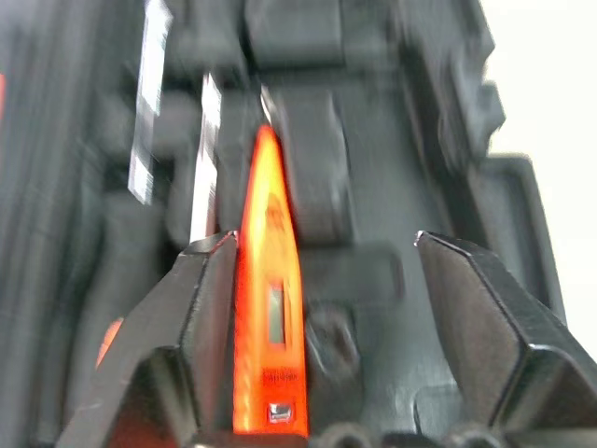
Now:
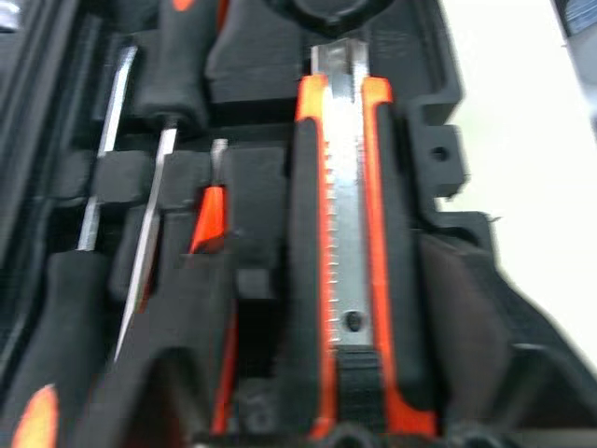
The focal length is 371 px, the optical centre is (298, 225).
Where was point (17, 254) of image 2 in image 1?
[69, 200]
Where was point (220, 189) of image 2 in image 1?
[274, 133]
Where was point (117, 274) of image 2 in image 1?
[176, 217]
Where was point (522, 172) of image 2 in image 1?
[542, 120]
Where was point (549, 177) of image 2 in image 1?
[566, 124]
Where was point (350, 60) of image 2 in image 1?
[387, 10]
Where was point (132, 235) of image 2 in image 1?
[187, 179]
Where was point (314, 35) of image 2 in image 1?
out of view
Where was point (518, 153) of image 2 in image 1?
[537, 103]
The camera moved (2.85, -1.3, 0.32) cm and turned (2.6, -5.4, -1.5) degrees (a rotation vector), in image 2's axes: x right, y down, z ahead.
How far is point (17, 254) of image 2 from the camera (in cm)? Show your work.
Same point in image 1: (69, 200)
Lens distortion: small
Without the rotation = (69, 200) rotated by (-2.6, 5.4, 1.5) degrees = (116, 212)
Parallax in x = 116 - 17 = 99 px
Pixels from centre = 116 - 298 = -182 px
Depth = (focal length * move right - pixels from centre * move ahead) / parallax = (371 * 2.85 - (-182) * 0.32) / 99 = (1057.35 - (-58.24)) / 99 = 1115.59 / 99 = 11.3 cm
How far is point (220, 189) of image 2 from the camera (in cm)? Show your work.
Same point in image 1: (274, 133)
Lens distortion: small
Without the rotation = (274, 133) rotated by (-2.6, 5.4, 1.5) degrees = (311, 151)
Parallax in x = 311 - 220 = 91 px
Pixels from centre = 311 - 298 = 13 px
Depth = (focal length * move right - pixels from centre * move ahead) / parallax = (371 * 2.85 - 13 * 0.32) / 91 = (1057.35 - 4.16) / 91 = 1053.19 / 91 = 11.6 cm
